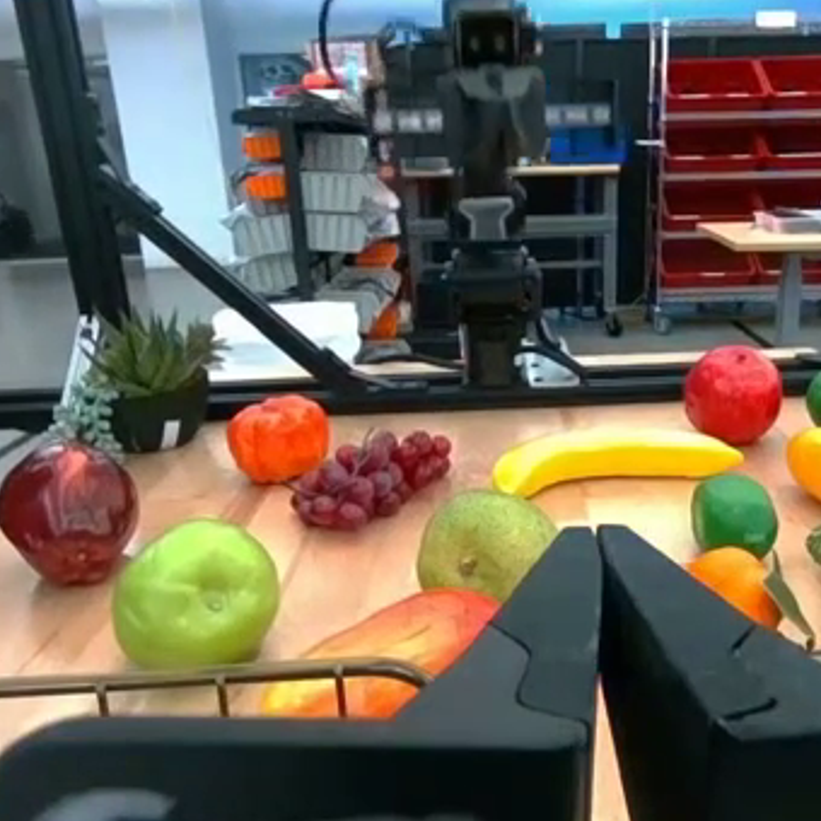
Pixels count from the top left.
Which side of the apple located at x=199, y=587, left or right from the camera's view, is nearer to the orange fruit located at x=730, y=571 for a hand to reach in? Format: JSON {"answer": "right"}
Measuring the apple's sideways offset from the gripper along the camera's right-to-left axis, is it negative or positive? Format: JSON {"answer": "positive"}
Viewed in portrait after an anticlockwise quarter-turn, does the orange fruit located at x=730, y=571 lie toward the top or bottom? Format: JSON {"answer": "top"}
